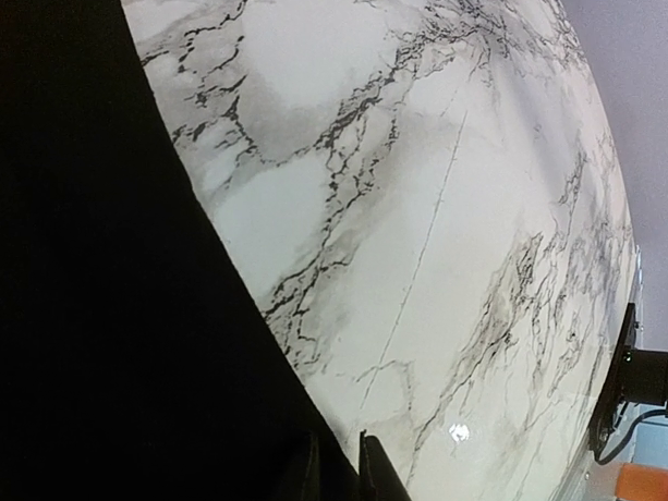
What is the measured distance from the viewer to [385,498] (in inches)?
2.38

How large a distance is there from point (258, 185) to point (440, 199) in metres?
0.071

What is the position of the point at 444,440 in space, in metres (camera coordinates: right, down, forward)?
(0.044, 0.076, 0.129)

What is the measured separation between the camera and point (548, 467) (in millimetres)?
200

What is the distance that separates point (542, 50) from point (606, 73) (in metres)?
0.202

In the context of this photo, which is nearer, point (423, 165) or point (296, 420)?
point (296, 420)

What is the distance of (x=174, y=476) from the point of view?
0.070 meters

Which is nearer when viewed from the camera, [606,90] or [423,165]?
[423,165]

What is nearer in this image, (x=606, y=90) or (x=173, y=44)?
(x=173, y=44)

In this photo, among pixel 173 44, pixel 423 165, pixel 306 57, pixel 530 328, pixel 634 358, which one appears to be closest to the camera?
pixel 173 44

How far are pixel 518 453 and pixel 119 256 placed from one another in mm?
212

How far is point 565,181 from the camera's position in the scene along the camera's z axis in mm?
213

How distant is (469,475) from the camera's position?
0.140 metres

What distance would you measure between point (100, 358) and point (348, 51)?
0.113m

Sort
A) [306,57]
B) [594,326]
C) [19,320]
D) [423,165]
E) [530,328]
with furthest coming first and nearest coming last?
[594,326] > [530,328] > [423,165] > [306,57] > [19,320]

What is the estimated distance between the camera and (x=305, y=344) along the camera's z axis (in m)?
0.096

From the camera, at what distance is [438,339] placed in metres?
0.127

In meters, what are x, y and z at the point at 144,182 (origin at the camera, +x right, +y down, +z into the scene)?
(-0.042, -0.015, 0.073)

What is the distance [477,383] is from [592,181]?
0.756 feet

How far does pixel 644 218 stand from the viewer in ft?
1.265

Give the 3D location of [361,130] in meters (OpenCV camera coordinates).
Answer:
(0.009, -0.038, 0.111)

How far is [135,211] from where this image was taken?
7.1cm

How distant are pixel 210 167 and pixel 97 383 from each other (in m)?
0.056
